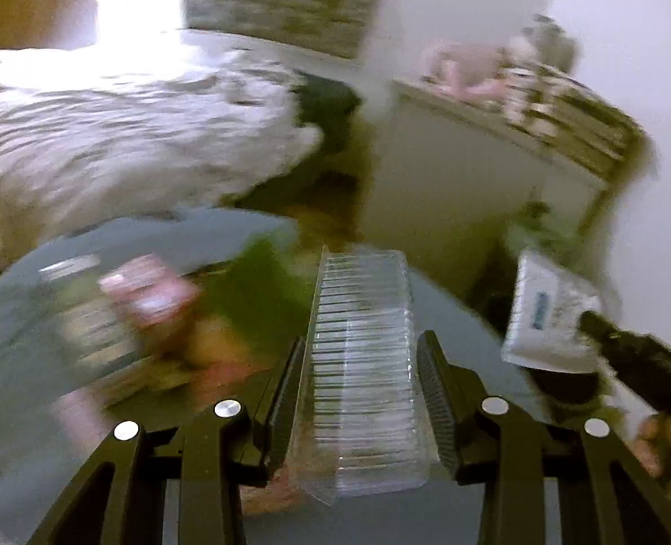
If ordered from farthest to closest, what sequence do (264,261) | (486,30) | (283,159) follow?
(486,30) → (283,159) → (264,261)

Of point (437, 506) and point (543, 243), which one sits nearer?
point (437, 506)

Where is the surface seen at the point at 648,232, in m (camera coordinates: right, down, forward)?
(0.684, -0.080, 0.529)

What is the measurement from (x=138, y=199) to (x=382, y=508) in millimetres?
542

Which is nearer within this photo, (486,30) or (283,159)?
(283,159)

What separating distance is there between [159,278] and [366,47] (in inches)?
71.49

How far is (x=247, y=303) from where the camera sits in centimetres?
19.7

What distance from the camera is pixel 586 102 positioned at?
22.68 inches

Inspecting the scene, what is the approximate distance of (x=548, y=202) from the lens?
0.725 meters

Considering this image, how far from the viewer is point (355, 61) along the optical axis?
163.7cm

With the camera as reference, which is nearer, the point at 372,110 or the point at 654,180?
the point at 654,180

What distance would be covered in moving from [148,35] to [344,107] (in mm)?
1521

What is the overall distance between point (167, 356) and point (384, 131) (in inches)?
25.98

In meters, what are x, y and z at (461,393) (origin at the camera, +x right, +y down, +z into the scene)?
(0.031, 0.030, 0.078)

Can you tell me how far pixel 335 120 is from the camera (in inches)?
61.00

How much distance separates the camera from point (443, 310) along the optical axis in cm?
40.2

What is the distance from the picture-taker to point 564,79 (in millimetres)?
610

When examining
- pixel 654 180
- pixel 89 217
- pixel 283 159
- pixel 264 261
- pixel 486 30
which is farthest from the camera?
pixel 486 30

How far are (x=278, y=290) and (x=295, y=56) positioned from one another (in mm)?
1916

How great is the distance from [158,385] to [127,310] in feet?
0.192

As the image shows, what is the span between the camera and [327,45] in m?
1.611

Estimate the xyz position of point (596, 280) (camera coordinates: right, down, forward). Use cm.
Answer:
(63.8, 2.7, 68.1)

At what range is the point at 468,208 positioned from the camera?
77.8cm
